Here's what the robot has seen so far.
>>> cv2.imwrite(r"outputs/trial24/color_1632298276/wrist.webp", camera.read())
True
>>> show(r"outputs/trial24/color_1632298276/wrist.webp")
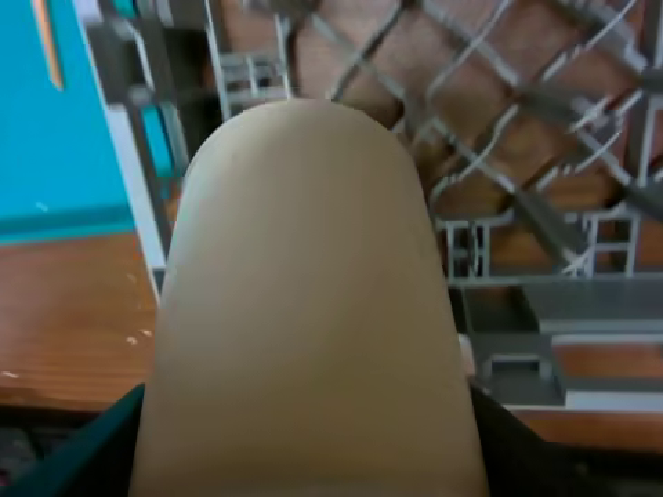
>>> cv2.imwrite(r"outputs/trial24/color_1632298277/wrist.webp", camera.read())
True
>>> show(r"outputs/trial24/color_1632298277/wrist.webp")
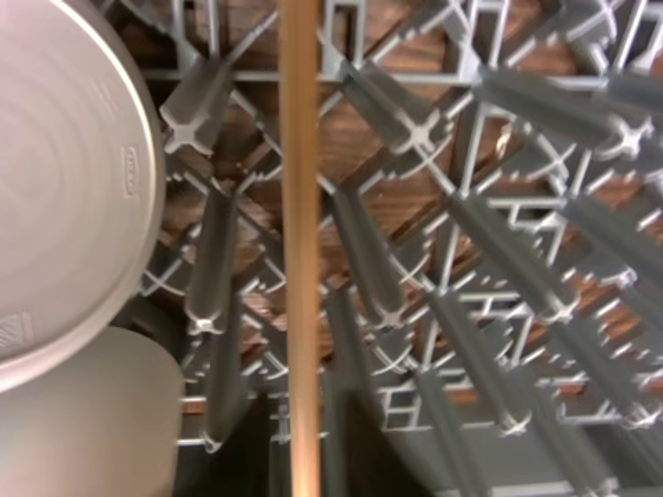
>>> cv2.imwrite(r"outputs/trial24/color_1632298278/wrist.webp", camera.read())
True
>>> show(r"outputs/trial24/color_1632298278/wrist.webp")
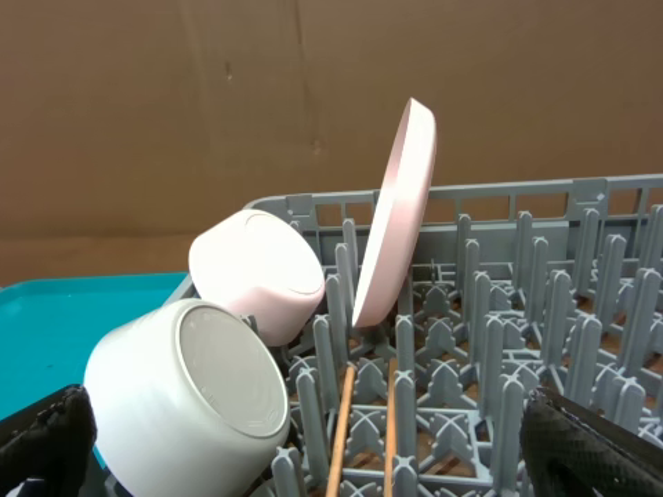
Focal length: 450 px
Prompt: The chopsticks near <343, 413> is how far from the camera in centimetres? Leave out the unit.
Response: 31.0

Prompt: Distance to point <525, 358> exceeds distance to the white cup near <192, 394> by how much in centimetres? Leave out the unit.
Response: 15.2

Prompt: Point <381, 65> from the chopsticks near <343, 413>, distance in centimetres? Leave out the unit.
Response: 41.0

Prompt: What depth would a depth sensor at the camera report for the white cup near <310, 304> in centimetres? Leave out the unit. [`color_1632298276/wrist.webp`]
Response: 7.4

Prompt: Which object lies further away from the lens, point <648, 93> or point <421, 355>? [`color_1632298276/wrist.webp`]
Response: point <648, 93>

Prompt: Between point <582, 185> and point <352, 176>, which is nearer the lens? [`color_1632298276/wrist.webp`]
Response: point <352, 176>

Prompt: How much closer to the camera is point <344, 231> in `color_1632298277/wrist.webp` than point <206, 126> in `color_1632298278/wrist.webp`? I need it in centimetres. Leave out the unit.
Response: 44.8

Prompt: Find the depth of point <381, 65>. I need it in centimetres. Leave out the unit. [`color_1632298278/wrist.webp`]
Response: 54.2

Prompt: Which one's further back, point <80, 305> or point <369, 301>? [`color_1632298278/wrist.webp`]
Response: point <80, 305>

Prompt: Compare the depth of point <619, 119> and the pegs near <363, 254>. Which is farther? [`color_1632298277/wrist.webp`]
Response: pegs near <363, 254>

